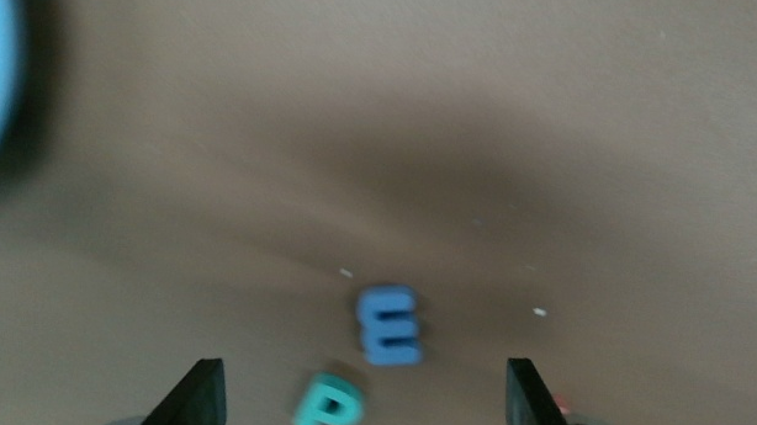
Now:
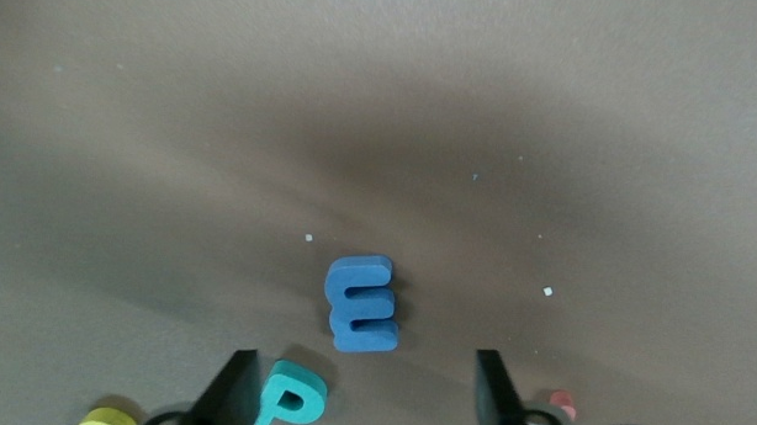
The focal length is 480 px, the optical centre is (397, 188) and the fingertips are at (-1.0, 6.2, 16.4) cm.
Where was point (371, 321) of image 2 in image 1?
[399, 340]
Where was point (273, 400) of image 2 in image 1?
[315, 406]
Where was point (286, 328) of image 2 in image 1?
[325, 345]
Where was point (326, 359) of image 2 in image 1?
[360, 371]
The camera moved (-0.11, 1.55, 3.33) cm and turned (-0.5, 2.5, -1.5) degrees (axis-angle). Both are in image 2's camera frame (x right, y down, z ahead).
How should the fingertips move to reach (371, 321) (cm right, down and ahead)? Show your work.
Same point in image 1: (399, 340)
Lens distortion: small
Without the rotation = (399, 340) rotated by (0.5, -2.5, 1.5) degrees = (374, 335)
Shift in y = 335 - 321 = 14 px
Pixels from centre = 335 - 188 = 147 px
Depth = (focal length * move down - pixels from centre * move ahead) / shift = (480 * 1.55 - 147 * 3.33) / 14 = (744 - 489.51) / 14 = 254.49 / 14 = 18.2 cm
Right of the camera = (x - centre x) * depth / focal length = (371 - 397) * 18.2 / 480 = -1.0 cm
Down from the camera = (y - centre y) * depth / focal length = (321 - 188) * 18.2 / 480 = 5.0 cm
From the fingertips = (right, down, depth) - fingertips = (-1.0, 5.0, 18.2) - (-1.0, 6.2, 16.4) = (0.0, -1.2, 1.8) cm
If I closed now, would that point be between the fingertips? no
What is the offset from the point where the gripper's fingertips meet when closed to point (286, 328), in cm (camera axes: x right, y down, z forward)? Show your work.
Same point in image 1: (325, 345)
Lens distortion: small
Without the rotation = (325, 345) rotated by (0.5, -2.5, 1.5) degrees = (300, 339)
Shift in x = 300 - 286 = 14 px
Pixels from centre = 300 - 397 = -97 px
Depth = (focal length * move right - pixels from centre * move ahead) / shift = (480 * (-0.11) - (-97) * 3.33) / 14 = (-52.8 - (-323.01)) / 14 = 270.21 / 14 = 19.3 cm
Right of the camera = (x - centre x) * depth / focal length = (286 - 397) * 19.3 / 480 = -4.5 cm
Down from the camera = (y - centre y) * depth / focal length = (328 - 188) * 19.3 / 480 = 5.6 cm
From the fingertips = (right, down, depth) - fingertips = (-4.5, 5.6, 19.3) - (-1.0, 6.2, 16.4) = (-3.5, -0.6, 2.9) cm
If I closed now, would that point be between the fingertips? no
